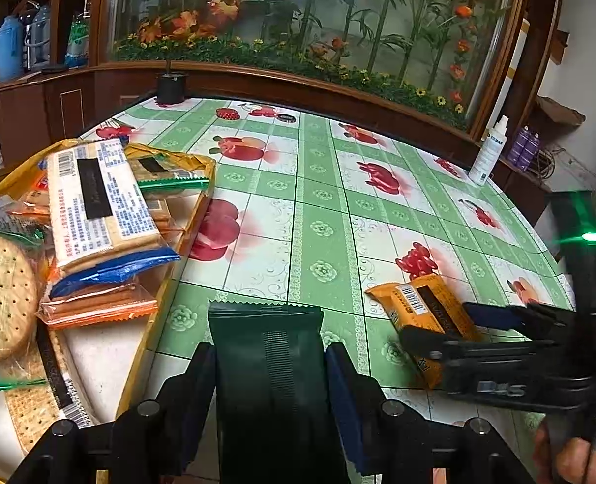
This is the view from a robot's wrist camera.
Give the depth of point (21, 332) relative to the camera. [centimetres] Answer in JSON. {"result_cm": 9.6}
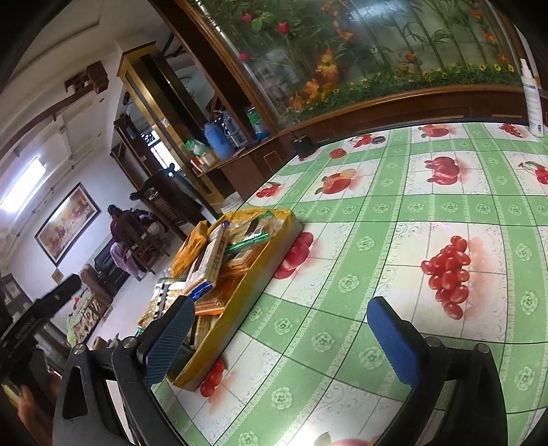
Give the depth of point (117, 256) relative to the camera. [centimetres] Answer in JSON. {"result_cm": 257.1}
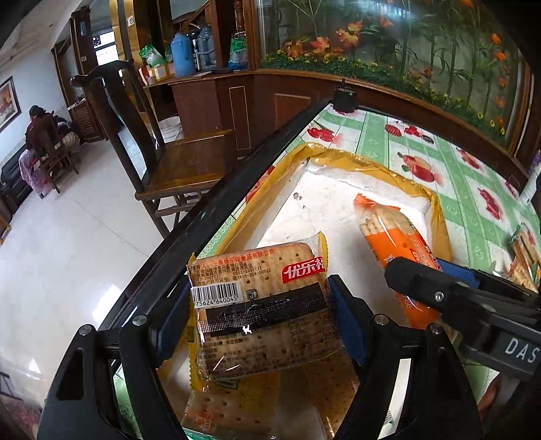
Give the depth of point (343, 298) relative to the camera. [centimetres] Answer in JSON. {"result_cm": 8.7}
